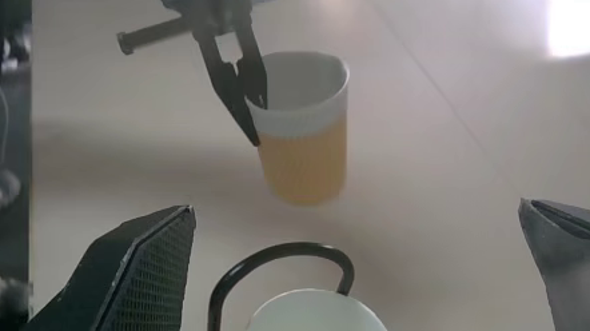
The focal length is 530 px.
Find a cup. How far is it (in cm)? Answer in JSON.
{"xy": [301, 127], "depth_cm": 29.8}
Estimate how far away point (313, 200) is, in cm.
34.5
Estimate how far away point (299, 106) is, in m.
0.333
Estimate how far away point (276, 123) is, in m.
0.298
